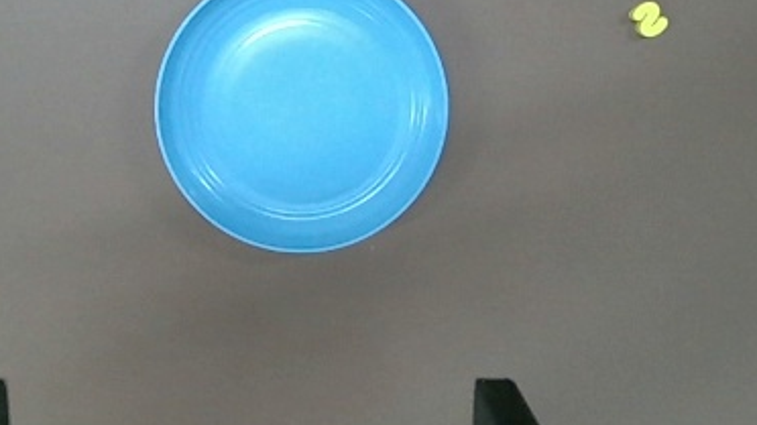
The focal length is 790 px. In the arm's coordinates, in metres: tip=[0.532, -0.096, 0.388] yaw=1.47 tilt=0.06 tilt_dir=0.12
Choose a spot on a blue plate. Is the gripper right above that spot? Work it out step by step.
Blue plate: pixel (302, 98)
Where the gripper would land: (271, 106)
Error right in the picture ≈ 0.022 m
Error up in the picture ≈ 0.005 m
Picture right, in the arm's axes = (cos(yaw), sin(yaw)) = (cos(1.47), sin(1.47)) = (0.101, 0.995)
Picture up, in the arm's axes = (-sin(yaw), cos(yaw)) = (-0.995, 0.101)
Move = error right × picture right + error up × picture up = 0.022 × (0.101, 0.995) + 0.005 × (-0.995, 0.101) = (-0.003, 0.022) m
Target = tip + move = (0.532, -0.096) + (-0.003, 0.022) = (0.529, -0.074) m
Length of the move = √((-0.003)² + 0.022²) = 0.022 m
Lined up (within 0.02 m)? 0.022 ≥ 0.02, so no
